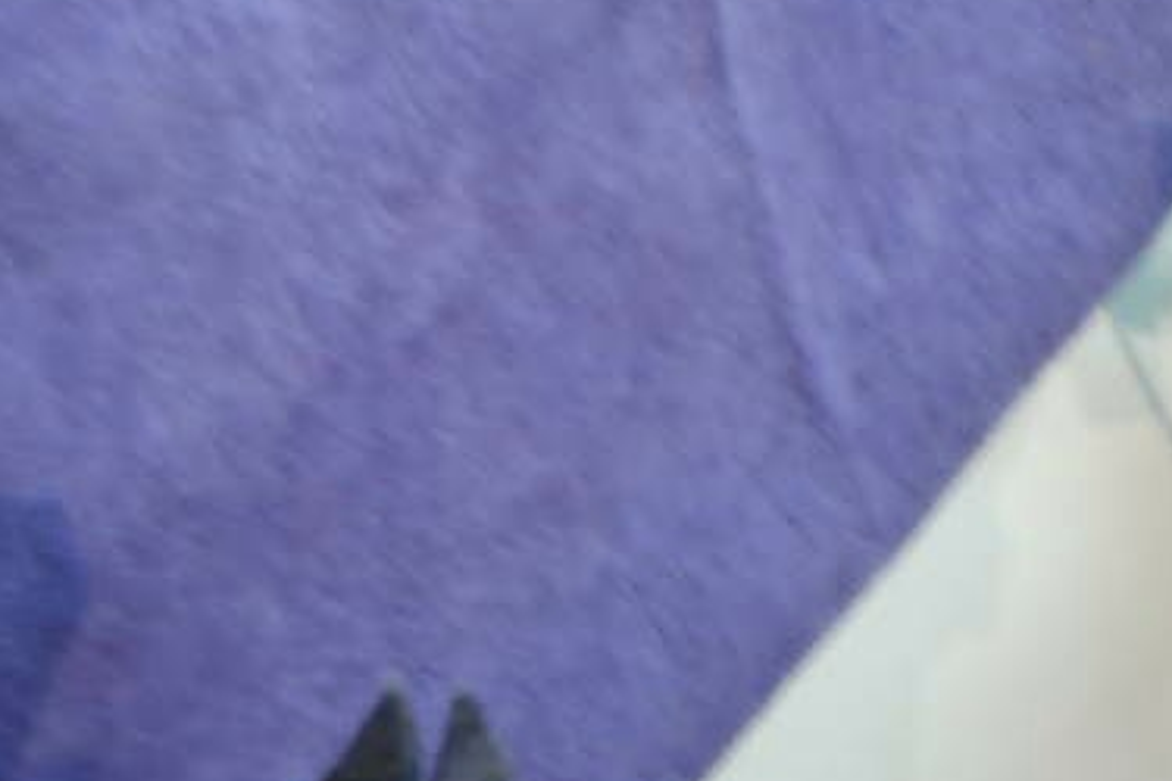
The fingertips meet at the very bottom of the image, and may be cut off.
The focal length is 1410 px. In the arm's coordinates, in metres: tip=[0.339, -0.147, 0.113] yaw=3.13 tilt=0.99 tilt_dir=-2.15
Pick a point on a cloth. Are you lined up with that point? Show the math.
Cloth: at (345, 179)
Where the gripper would land if lowered straight down: (19, 680)
Error right in the picture: about 0.034 m
Error up in the picture: about 0.061 m
Picture right, in the arm's axes = (cos(yaw), sin(yaw)) = (cos(3.13), sin(3.13)) = (-1.000, 0.012)
Picture up, in the arm's axes = (-sin(yaw), cos(yaw)) = (-0.012, -1.000)
Move = error right * picture right + error up * picture up = 0.034 * (-1.000, 0.012) + 0.061 * (-0.012, -1.000) = (-0.035, -0.061) m
Goal = tip + move = (0.339, -0.147) + (-0.035, -0.061) = (0.304, -0.208) m
Distance to move = sqrt((-0.035)^2 + (-0.061)^2) = 0.070 m
Lined up (within 0.02 m)? 0.070 >= 0.02, so no
